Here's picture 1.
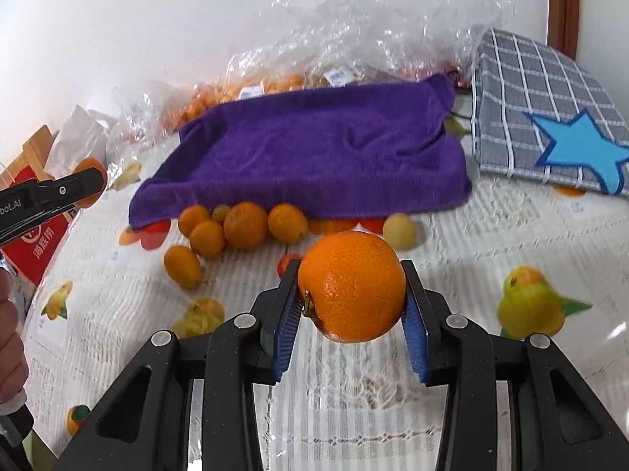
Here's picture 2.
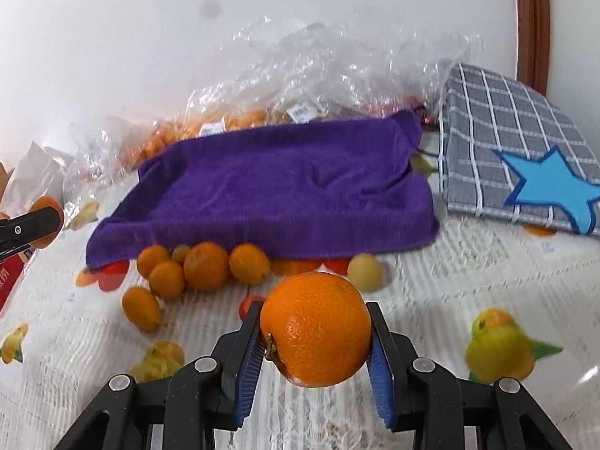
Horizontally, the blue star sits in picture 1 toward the right.
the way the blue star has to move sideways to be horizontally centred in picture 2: left.
